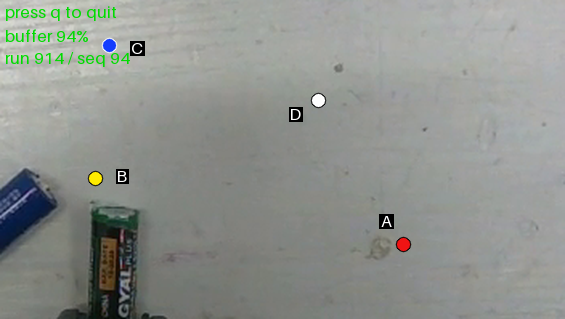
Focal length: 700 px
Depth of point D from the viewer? I'd estimate 5.9 in.
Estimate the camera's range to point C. Point C sits about 5.5 in away.
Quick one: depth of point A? It's 6.2 in away.
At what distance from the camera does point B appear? Close to 5.5 in.
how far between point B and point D That's roughly 1.9 in.
